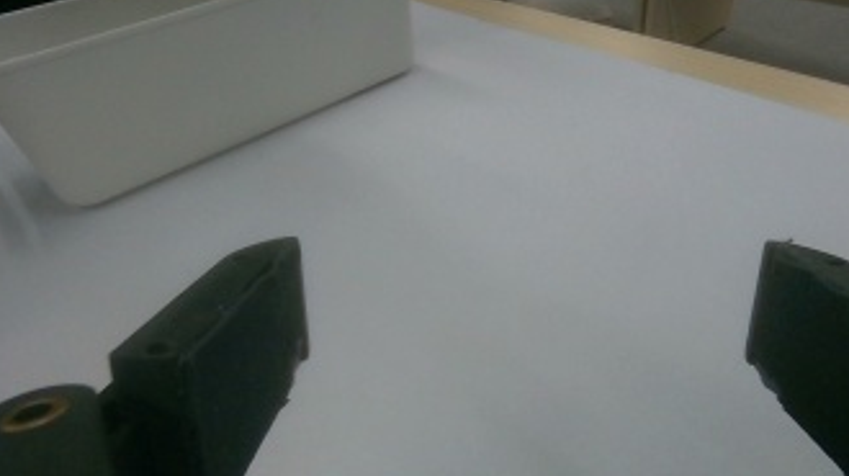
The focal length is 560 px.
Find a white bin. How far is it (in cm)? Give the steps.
Pixel: (140, 73)
Edge pixels: (0, 121), (407, 18)
Span in the image = √((407 - 0)² + (121 - 18)²) = 420 px
Actual span ≈ 25.3 cm
Depth = focal length × actual span / span in the image = 560 × 25.3 / 420 = 33.7 cm
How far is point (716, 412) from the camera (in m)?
0.204
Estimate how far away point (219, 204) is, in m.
0.329
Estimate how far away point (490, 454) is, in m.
0.199
